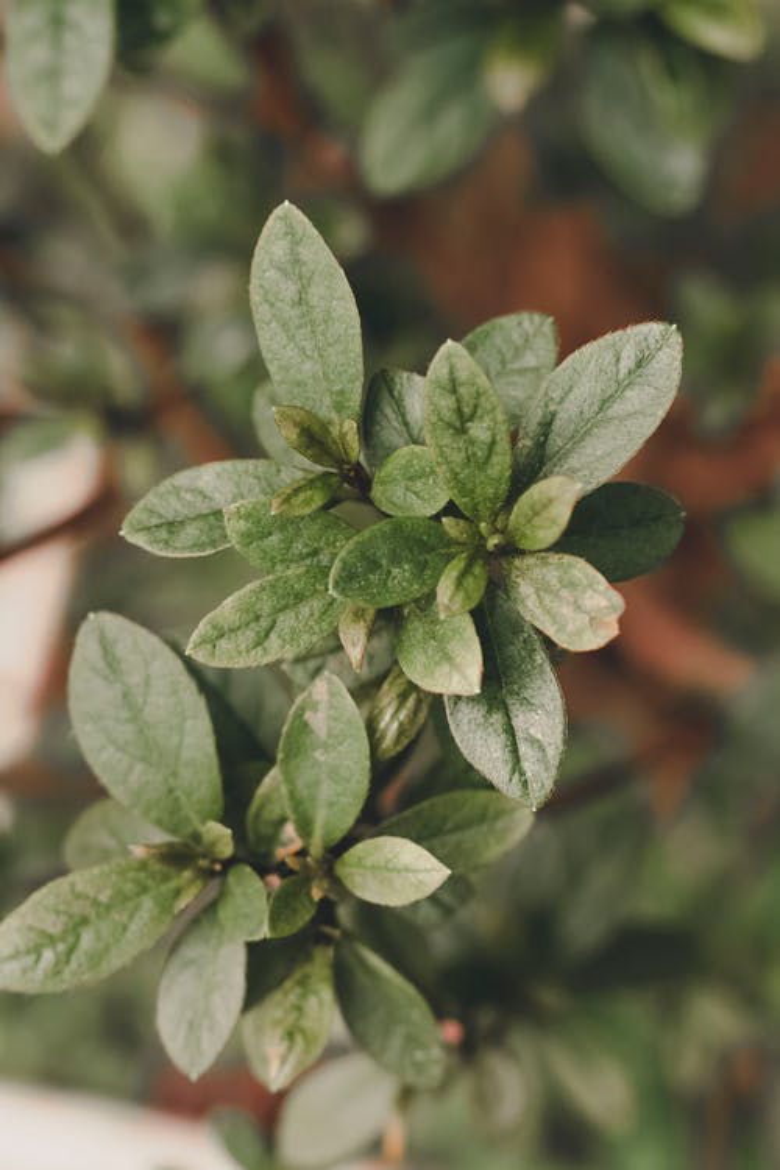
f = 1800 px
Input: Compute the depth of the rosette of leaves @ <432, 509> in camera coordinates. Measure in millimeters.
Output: It's 232 millimetres away.
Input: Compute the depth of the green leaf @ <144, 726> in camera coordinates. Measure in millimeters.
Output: It's 252 millimetres away.
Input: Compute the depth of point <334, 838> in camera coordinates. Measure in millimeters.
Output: It's 242 millimetres away.
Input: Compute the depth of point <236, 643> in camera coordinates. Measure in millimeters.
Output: It's 227 millimetres away.
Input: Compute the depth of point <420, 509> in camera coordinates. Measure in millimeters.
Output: It's 232 millimetres away.
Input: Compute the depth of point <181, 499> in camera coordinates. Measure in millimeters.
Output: It's 236 millimetres away.
